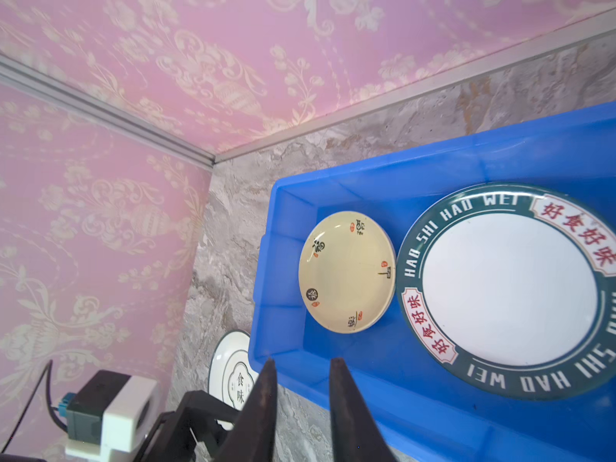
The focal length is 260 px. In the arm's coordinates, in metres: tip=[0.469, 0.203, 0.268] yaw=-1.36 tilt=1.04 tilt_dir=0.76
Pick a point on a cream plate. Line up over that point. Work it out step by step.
Cream plate: pixel (346, 272)
Going straight down, the gripper lands at: (453, 344)
Gap right in the image ≈ -0.118 m
Gap up in the image ≈ 0.085 m
Image right, in the arm's axes = (cos(yaw), sin(yaw)) = (cos(-1.36), sin(-1.36)) = (0.209, -0.978)
Image up, in the arm's axes = (-sin(yaw), cos(yaw)) = (0.978, 0.209)
Move = gap right * image right + gap up * image up = -0.118 * (0.209, -0.978) + 0.085 * (0.978, 0.209) = (0.058, 0.133) m
New position = tip + move = (0.469, 0.203) + (0.058, 0.133) = (0.527, 0.336) m
Distance to move = sqrt(0.058^2 + 0.133^2) = 0.145 m
Already lined up (within 0.02 m)? 0.145 >= 0.02, so no
